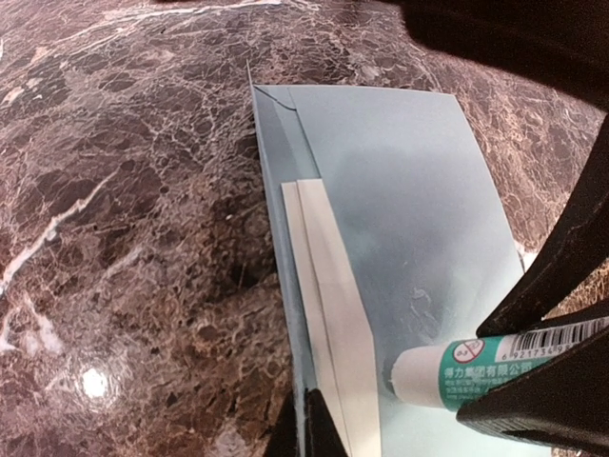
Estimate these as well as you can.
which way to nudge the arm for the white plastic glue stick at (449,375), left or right Right, that's it.
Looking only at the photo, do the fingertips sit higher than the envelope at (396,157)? No.
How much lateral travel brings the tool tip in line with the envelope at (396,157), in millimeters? 42 millimeters right, roughly.
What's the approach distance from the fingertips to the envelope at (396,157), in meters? Still 0.079 meters.
